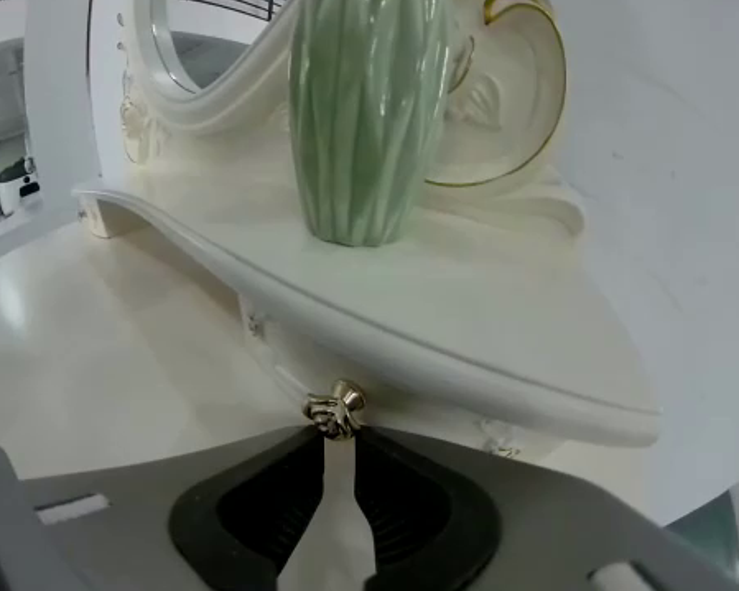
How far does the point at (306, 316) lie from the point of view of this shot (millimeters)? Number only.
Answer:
71
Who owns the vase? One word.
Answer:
Unknown
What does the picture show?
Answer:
A gripper is at the ornate metal knob of a small drawer on a cream-white dressing table, with a pale green vase on the shelf above.
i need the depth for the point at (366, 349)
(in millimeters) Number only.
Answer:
67
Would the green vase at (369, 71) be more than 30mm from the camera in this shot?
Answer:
Yes.
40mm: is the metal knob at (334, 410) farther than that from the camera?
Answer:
Yes.
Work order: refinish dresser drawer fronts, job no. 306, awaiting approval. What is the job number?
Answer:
The job number is 306.
